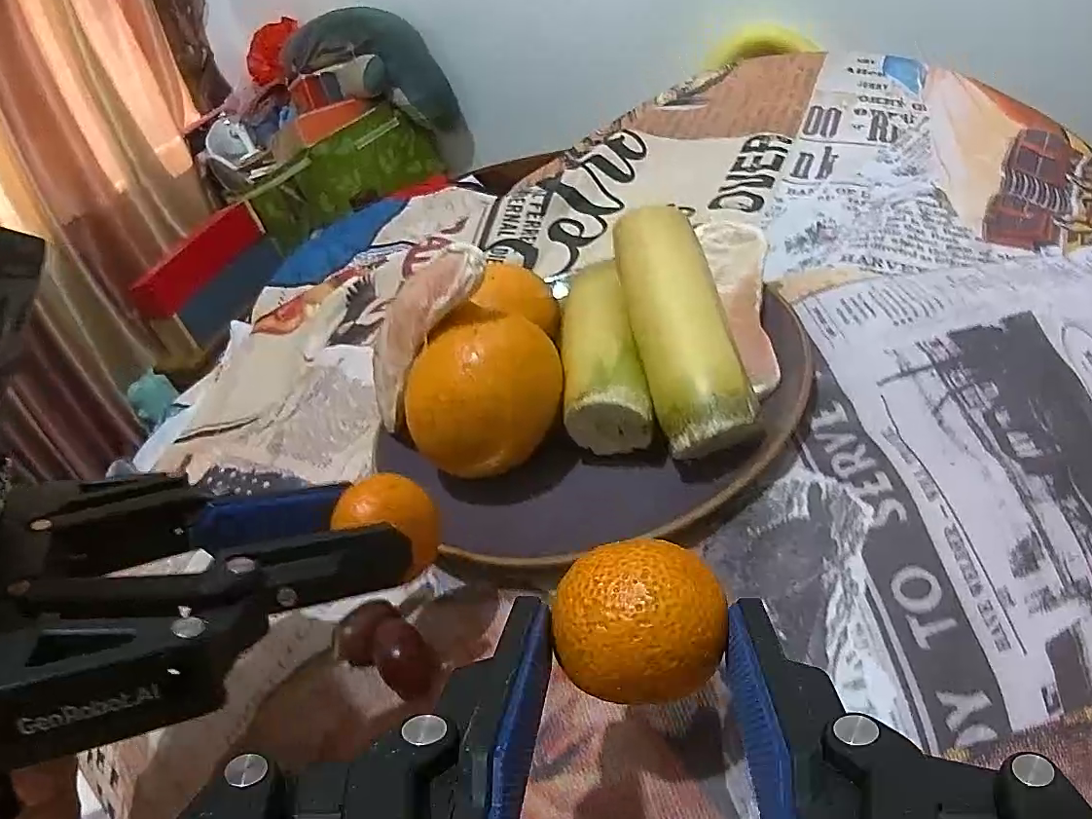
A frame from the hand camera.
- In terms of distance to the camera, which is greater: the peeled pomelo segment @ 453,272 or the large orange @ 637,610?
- The peeled pomelo segment.
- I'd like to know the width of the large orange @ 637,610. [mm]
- 34 mm.
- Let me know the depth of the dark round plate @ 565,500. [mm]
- 226 mm.
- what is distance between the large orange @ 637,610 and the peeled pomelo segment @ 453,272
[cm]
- 15 cm.
